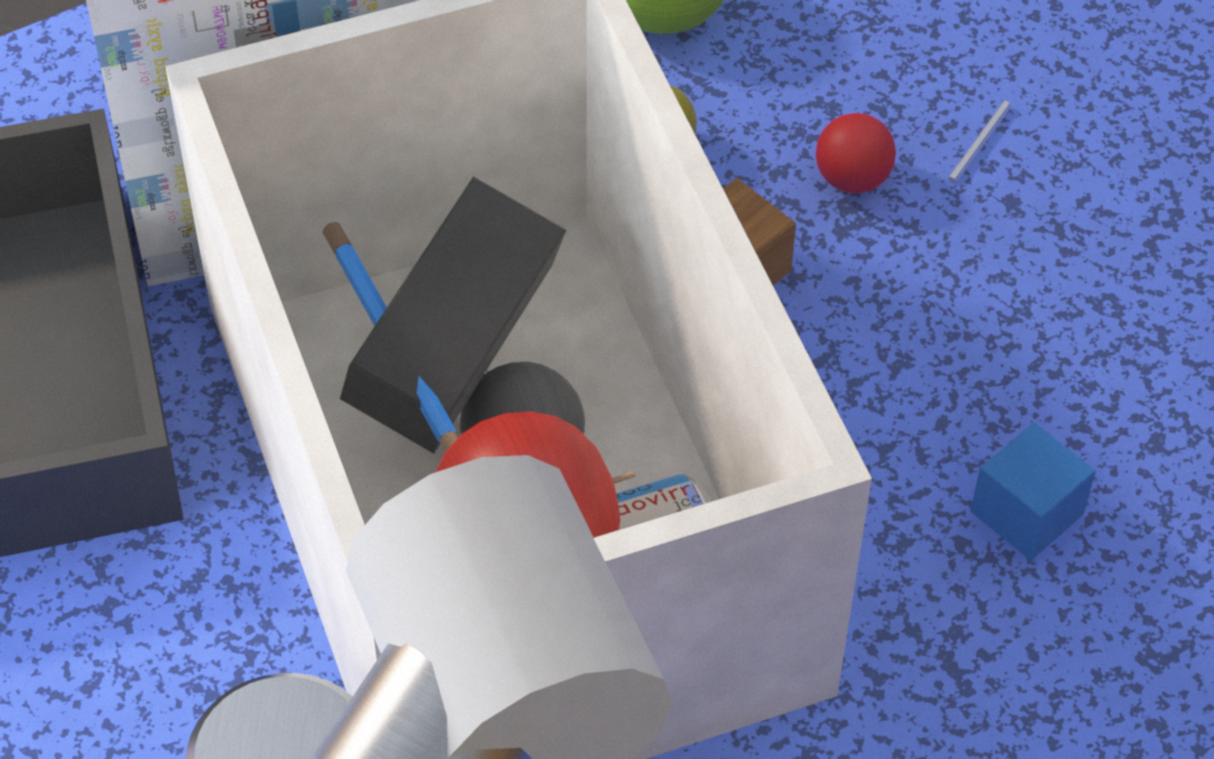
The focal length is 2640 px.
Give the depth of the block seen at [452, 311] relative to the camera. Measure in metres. 1.16
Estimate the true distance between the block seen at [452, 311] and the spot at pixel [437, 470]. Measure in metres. 0.11
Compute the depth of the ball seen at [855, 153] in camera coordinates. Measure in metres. 1.29
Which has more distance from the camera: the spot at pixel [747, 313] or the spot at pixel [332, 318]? spot at pixel [332, 318]
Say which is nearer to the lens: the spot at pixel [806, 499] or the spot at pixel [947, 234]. spot at pixel [806, 499]
